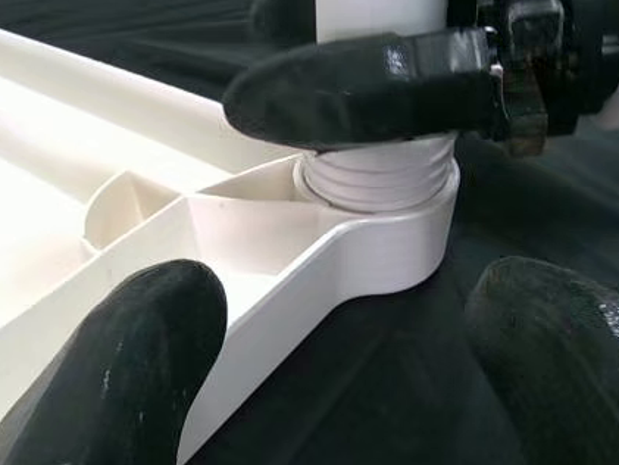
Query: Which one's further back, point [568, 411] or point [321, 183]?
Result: point [321, 183]
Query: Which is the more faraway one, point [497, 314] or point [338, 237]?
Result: point [338, 237]
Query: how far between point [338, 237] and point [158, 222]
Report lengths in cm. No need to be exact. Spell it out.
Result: five centimetres
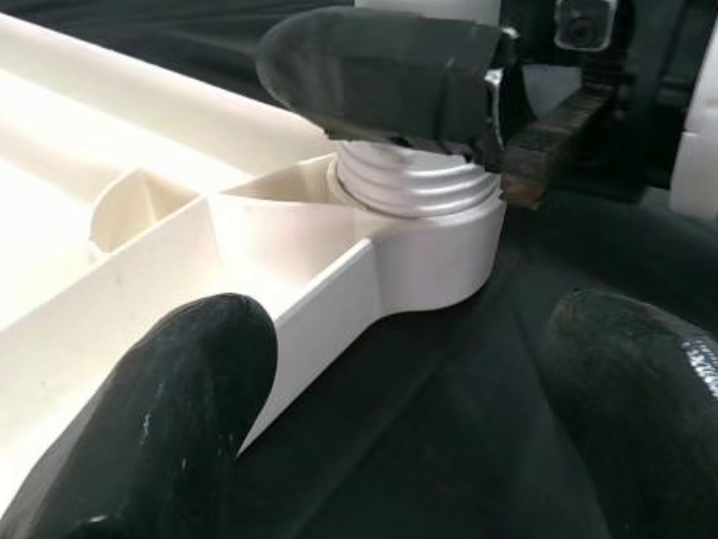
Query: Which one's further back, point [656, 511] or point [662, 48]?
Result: point [662, 48]
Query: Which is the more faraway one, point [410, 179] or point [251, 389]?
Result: point [410, 179]
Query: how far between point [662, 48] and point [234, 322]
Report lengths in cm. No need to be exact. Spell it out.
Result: nine centimetres
